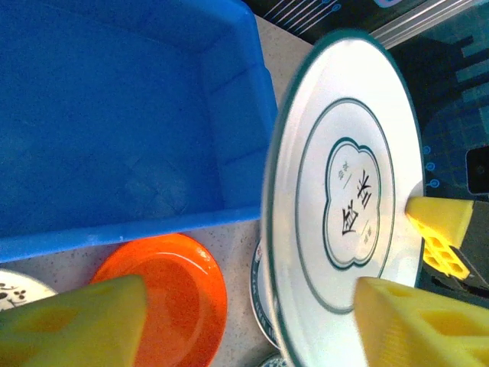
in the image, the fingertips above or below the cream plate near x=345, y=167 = below
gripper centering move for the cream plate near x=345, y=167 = right: 53 mm; up: 6 mm
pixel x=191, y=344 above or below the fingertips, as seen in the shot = below
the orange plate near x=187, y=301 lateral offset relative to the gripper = left: 64 mm
